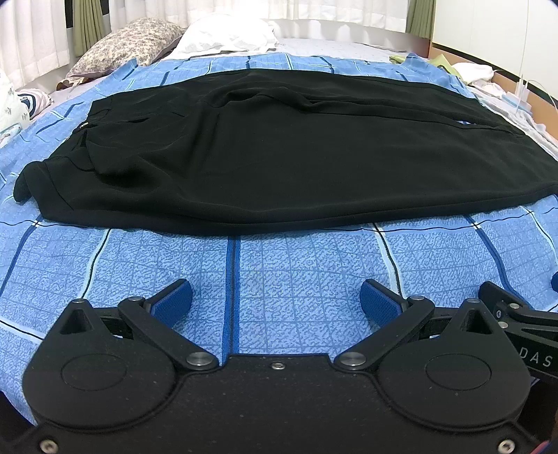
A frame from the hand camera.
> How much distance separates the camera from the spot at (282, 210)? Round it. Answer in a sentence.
It's 17 centimeters away.
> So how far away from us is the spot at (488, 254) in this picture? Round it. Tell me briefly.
16 centimeters or so.
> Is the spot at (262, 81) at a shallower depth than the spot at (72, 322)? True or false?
false
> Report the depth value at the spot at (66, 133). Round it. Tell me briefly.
Estimated at 34 centimeters.
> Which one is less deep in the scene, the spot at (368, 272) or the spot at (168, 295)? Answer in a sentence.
The spot at (168, 295) is closer to the camera.
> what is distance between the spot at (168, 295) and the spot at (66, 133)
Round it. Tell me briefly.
Best guess: 45 centimeters.
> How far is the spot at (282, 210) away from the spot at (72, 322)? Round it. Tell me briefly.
Around 14 centimeters.
